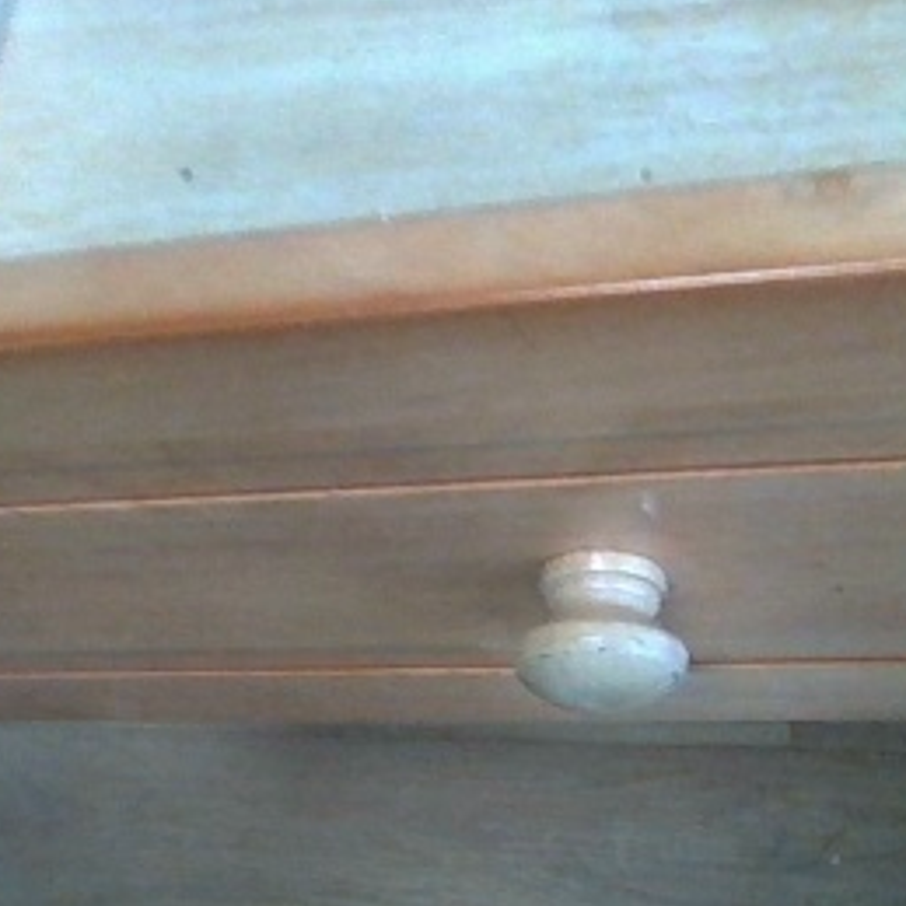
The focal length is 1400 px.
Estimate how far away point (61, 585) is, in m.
0.229
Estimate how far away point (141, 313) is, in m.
0.160
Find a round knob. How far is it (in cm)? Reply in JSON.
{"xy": [599, 655], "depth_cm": 18.9}
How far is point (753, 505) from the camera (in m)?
0.182
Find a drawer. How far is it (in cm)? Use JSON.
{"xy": [306, 141], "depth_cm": 31.6}
